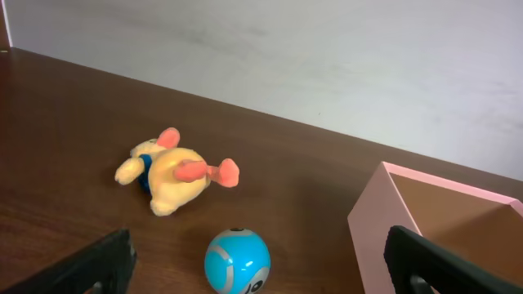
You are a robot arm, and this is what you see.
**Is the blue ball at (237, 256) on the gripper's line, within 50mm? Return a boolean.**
False

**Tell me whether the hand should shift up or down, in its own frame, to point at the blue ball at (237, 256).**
Down

